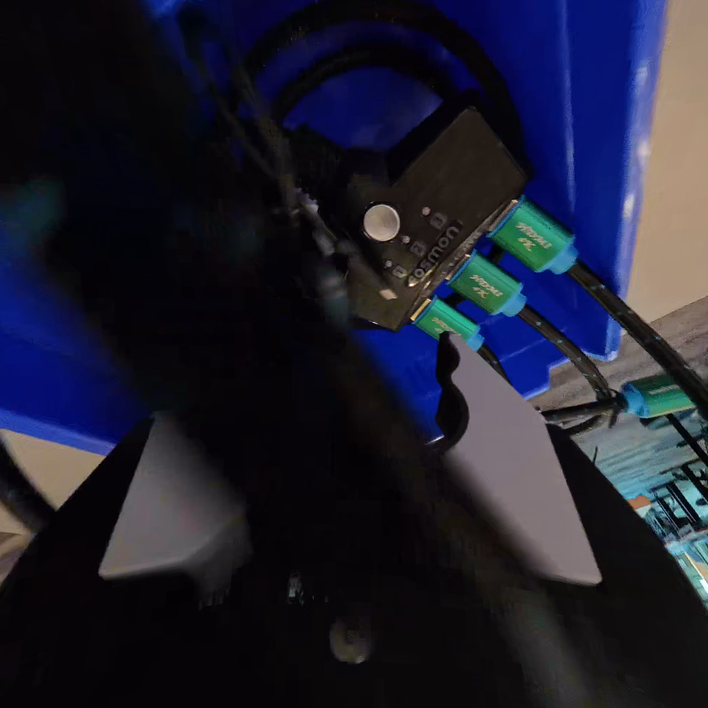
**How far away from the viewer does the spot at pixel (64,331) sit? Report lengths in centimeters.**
22.6 centimeters.

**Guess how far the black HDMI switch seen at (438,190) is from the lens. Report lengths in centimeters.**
The depth is 14.6 centimeters.

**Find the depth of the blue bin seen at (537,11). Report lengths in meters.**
About 0.109 meters from the camera.

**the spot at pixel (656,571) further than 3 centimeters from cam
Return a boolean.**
true

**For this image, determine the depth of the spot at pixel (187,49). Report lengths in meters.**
Maybe 0.117 meters.

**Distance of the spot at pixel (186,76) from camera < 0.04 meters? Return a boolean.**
false

